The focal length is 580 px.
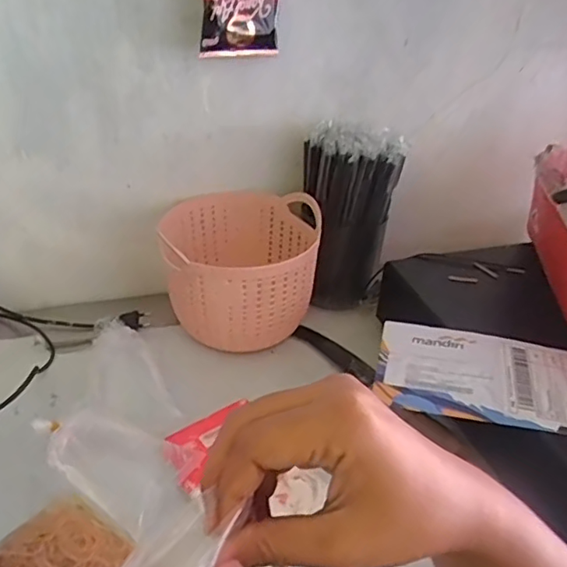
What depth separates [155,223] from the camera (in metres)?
0.700

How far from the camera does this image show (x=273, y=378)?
2.058ft

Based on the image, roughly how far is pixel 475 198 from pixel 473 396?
46.4 centimetres

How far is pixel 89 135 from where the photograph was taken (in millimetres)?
627

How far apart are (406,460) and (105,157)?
0.527 metres

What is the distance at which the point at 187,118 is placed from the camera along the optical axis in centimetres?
65.5

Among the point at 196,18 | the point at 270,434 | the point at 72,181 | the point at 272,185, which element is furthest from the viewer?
the point at 272,185

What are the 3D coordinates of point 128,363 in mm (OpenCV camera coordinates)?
(-159, 82, 590)

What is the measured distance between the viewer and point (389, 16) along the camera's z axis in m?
0.660

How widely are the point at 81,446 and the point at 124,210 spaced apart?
0.936 feet

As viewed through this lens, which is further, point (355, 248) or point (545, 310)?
point (355, 248)

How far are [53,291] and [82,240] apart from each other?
0.253 feet

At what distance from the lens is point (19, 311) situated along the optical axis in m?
0.700

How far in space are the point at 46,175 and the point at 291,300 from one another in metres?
0.304

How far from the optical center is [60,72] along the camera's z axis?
585 millimetres

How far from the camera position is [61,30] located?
564mm

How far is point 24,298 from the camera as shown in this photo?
69.6cm

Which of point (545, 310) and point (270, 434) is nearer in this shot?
point (270, 434)

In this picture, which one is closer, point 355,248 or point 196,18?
point 196,18

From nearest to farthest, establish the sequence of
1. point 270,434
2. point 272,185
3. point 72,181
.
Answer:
point 270,434, point 72,181, point 272,185

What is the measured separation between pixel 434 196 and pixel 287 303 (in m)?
0.416

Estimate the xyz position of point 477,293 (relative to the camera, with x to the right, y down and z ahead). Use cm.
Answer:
(21.4, 1.1, 64.1)

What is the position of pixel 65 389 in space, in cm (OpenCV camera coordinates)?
(-22.5, 10.9, 59.1)
